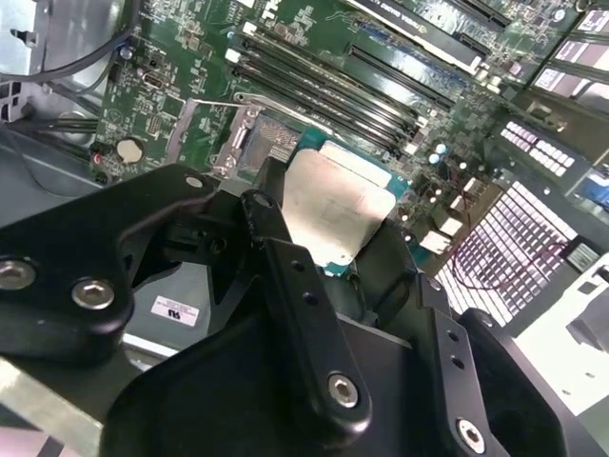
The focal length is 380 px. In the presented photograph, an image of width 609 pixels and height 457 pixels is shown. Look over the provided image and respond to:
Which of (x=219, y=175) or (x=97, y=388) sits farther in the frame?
(x=219, y=175)

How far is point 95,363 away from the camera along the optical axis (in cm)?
6.1

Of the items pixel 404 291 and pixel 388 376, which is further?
pixel 404 291

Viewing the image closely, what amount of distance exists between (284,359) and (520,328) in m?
0.194

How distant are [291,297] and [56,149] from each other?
1.132 ft

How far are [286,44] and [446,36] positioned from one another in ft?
0.378

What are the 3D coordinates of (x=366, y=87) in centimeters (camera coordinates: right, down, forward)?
(4.9, -10.6, 28.8)

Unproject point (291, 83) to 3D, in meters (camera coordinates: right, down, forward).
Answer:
(-0.009, -0.108, 0.286)

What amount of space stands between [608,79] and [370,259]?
0.646 feet

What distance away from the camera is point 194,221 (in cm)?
10.5

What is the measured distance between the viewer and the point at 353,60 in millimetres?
278

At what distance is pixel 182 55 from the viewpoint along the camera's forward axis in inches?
10.97

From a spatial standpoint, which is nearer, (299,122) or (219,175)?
(299,122)

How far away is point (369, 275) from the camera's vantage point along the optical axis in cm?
14.9

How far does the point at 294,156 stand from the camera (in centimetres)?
14.1

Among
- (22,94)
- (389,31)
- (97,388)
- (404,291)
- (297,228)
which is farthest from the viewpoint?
(22,94)

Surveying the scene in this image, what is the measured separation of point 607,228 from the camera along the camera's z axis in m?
0.197

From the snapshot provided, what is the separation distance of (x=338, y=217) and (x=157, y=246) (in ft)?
0.230

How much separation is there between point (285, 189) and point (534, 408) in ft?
0.326

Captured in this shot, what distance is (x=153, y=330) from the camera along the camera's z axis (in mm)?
232

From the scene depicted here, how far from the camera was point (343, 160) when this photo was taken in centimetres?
14.3

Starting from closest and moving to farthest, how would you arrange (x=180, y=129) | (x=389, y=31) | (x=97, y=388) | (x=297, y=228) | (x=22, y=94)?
(x=97, y=388) < (x=297, y=228) < (x=389, y=31) < (x=180, y=129) < (x=22, y=94)

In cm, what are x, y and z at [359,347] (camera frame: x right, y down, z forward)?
(1.3, 2.8, 8.6)
